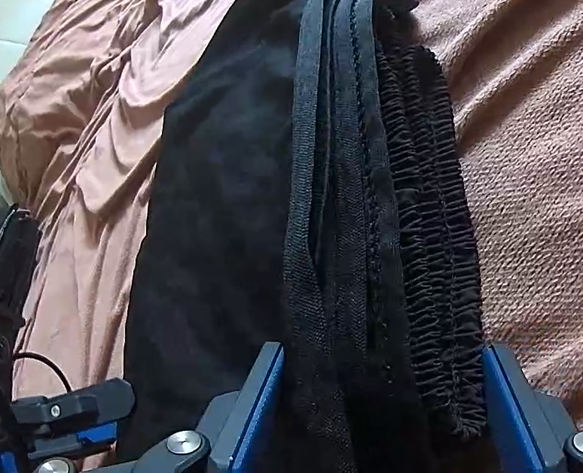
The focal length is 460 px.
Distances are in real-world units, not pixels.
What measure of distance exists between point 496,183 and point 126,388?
181 millimetres

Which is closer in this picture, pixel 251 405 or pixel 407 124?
pixel 251 405

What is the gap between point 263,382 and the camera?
4.18 inches

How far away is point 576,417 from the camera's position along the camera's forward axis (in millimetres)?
91

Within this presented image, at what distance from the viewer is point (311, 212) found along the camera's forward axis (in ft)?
0.411

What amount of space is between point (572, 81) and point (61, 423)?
255 mm

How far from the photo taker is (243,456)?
3.19 inches

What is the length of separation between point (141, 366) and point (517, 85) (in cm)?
18.7

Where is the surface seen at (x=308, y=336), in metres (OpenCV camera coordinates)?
(0.004, 0.025, 0.117)

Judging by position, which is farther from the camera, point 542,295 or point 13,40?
point 13,40

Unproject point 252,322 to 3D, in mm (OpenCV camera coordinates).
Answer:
(-13, 28, 154)

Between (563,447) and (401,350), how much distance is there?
0.047m

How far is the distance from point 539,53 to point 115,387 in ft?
0.734

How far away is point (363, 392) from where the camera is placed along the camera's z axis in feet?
0.359

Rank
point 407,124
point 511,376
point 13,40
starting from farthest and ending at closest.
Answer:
point 13,40
point 407,124
point 511,376

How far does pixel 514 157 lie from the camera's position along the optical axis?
0.127 meters

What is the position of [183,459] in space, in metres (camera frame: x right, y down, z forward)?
(-0.021, 0.040, 0.078)

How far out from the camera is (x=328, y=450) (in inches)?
4.36

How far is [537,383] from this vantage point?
0.332 ft

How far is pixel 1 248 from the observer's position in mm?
592

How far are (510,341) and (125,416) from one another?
17.3 cm

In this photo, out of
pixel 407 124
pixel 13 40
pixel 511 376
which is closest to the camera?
pixel 511 376
